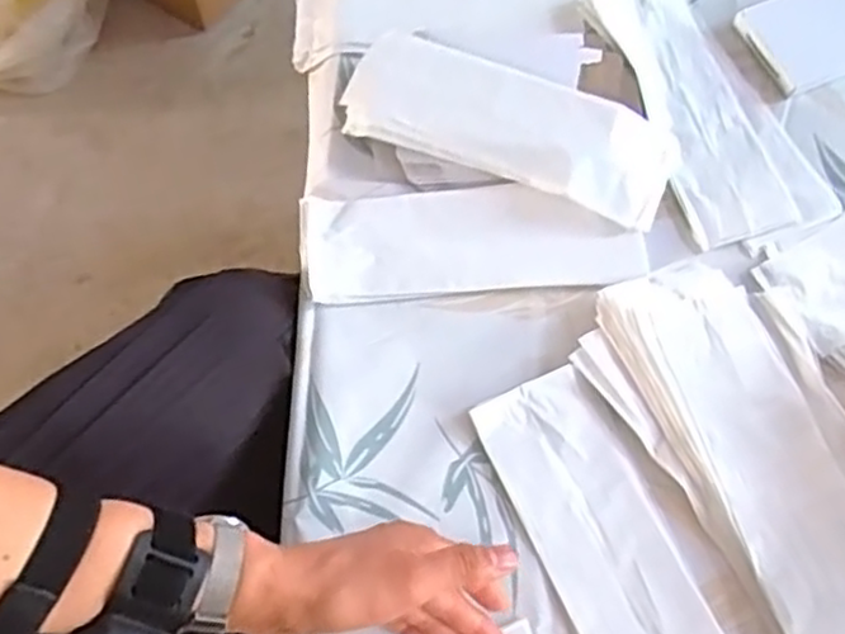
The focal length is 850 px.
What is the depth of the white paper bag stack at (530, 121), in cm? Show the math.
Endpoints: (352, 74), (667, 180)
Physical size ≈ 25.9 cm
Size in pixels = √((667 − 352)² + (180 − 74)²) = 332 px
Depth = focal length × physical size ÷ size in pixels = 850 × 25.9 ÷ 332 = 66.3 cm
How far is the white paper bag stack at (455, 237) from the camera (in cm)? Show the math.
Endpoints: (302, 255), (641, 232)
Physical size ≈ 25.5 cm
Size in pixels = √((641 − 302)² + (255 − 232)²) = 340 px
Depth = focal length × physical size ÷ size in pixels = 850 × 25.5 ÷ 340 = 63.8 cm
